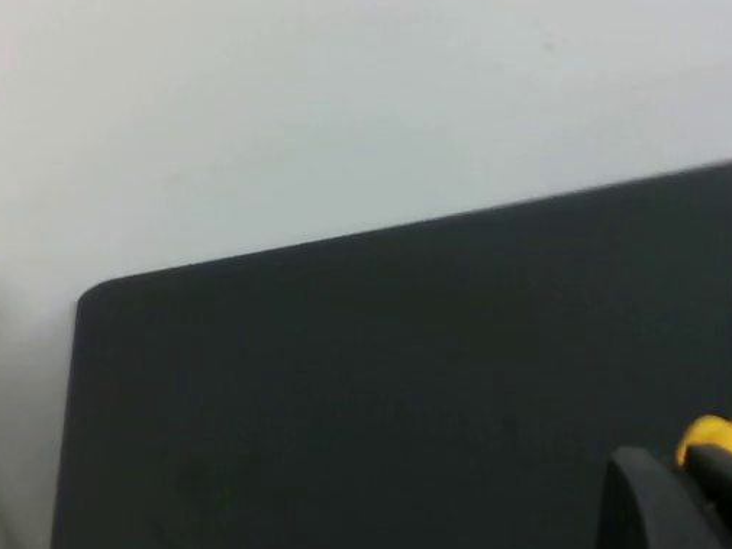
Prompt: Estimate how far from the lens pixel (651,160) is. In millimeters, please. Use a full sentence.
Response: The camera is separated from pixel (651,160) by 771 mm.

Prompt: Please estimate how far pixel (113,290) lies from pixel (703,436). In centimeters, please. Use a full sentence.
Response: The Euclidean distance from pixel (113,290) to pixel (703,436) measures 41.5 cm.

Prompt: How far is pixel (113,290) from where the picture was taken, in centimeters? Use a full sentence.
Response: Pixel (113,290) lies at roughly 65.6 cm from the camera.

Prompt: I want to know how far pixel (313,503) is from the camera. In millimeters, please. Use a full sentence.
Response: Pixel (313,503) appears at a camera distance of 478 mm.

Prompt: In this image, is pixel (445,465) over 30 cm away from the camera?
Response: Yes

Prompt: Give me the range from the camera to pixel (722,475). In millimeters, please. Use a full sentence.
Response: Pixel (722,475) appears at a camera distance of 104 mm.

